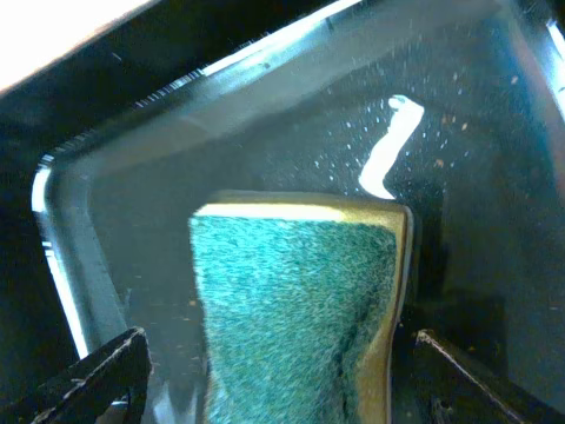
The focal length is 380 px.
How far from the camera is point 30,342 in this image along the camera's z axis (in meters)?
0.123

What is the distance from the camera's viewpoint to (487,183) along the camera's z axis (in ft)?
0.350

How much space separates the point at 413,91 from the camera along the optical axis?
114mm

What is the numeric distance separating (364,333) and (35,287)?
11.2 centimetres

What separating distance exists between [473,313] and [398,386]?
3.0 cm

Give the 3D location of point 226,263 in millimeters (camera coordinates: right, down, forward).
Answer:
(-15, 14, 101)

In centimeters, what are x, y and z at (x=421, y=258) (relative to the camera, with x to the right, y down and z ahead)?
(4.1, 1.4, 11.1)

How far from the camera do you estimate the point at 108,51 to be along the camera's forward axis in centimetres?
10.3

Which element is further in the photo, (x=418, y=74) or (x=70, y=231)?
(x=70, y=231)

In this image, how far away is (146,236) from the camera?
136 mm

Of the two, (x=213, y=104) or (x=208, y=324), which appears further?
(x=213, y=104)

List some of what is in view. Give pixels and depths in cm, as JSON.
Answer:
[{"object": "sponge", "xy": [294, 293], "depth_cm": 9.7}]

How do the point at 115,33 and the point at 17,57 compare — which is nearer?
the point at 115,33

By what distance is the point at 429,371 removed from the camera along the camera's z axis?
0.086 metres

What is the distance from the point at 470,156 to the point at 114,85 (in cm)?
10.8

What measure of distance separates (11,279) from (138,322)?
0.044 m

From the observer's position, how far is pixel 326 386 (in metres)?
0.097

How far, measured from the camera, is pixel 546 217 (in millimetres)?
103
